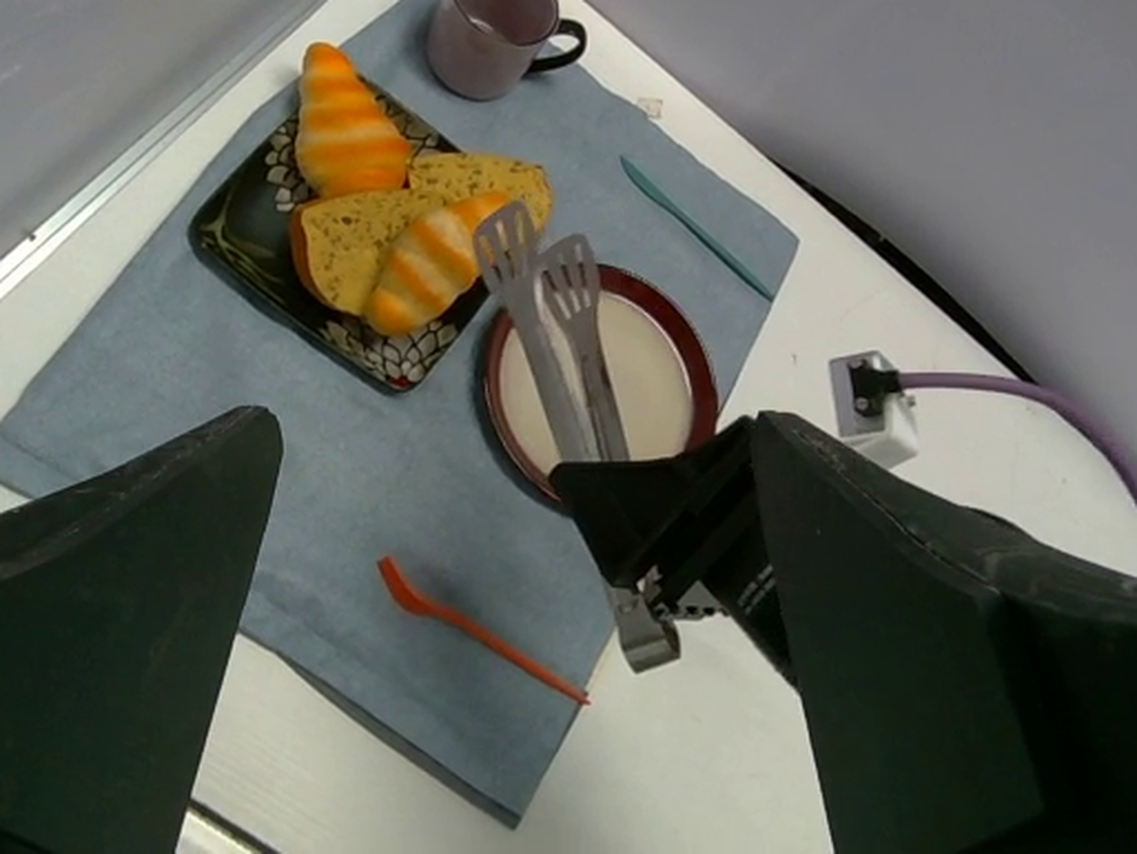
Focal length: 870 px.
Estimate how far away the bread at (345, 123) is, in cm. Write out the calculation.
Actual size ≈ 6.8 cm
Endpoints: (298, 158), (375, 102)
Size in the image = sqrt((375 - 298)^2 + (158 - 102)^2) = 95 px
Distance = focal length * actual size / size in the image = 870 * 6.8 / 95 = 62.3 cm
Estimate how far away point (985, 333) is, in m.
0.913
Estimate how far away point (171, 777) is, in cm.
11.1
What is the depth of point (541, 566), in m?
0.624
